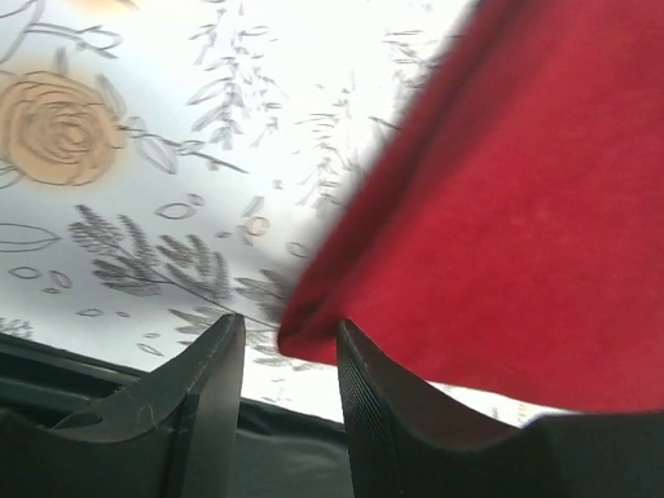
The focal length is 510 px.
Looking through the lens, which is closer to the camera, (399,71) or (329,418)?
(399,71)

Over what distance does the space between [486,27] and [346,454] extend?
10.9 centimetres

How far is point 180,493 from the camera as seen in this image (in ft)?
0.21

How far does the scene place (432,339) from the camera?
183mm

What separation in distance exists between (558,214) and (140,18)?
13.6 cm

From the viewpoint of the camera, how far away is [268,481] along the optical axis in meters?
0.22

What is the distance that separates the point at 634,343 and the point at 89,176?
0.728 feet

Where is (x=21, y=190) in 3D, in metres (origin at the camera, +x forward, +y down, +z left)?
(0.114, -0.014, 0.073)

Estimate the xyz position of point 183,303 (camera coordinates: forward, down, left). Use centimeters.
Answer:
(15.0, 1.6, 4.5)

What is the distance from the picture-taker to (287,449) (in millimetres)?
215

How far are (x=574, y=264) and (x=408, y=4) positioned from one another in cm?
11.1

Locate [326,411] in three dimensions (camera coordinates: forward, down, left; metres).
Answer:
(0.207, 0.067, 0.002)

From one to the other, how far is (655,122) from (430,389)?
0.408 feet

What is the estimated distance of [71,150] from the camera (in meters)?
0.11

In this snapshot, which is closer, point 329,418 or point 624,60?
point 624,60

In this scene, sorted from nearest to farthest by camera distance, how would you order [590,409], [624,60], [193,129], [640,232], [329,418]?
1. [193,129]
2. [624,60]
3. [640,232]
4. [329,418]
5. [590,409]

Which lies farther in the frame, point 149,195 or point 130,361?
point 130,361

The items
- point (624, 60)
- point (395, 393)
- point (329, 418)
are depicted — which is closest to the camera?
point (395, 393)

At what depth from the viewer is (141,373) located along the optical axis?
16.1 centimetres

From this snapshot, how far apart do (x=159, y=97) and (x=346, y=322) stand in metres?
0.08

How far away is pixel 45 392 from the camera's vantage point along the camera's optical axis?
0.15 m

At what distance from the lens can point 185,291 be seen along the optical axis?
147 mm

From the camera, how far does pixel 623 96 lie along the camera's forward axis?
153 mm
